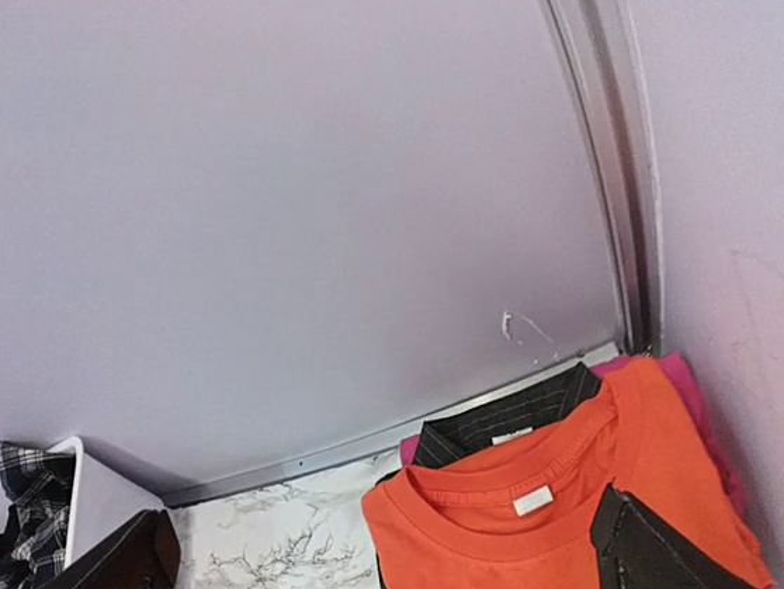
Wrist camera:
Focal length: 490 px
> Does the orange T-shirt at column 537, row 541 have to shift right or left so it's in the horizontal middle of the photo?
Left.
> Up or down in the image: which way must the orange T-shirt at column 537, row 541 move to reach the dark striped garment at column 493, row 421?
Up.
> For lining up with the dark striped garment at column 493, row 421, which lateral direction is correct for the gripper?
Right.
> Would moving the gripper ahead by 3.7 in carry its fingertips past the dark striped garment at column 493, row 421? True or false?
False.
